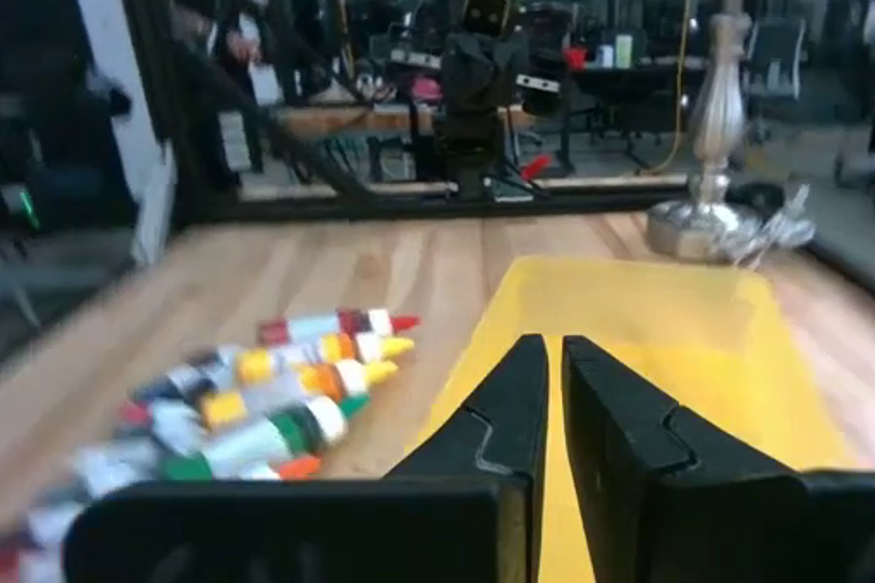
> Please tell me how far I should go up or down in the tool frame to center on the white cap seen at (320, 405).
It's 5.4 in down in the gripper's frame.
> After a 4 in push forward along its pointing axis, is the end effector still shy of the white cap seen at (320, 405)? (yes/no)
Yes
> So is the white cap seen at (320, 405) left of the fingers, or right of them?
Left, that's it.
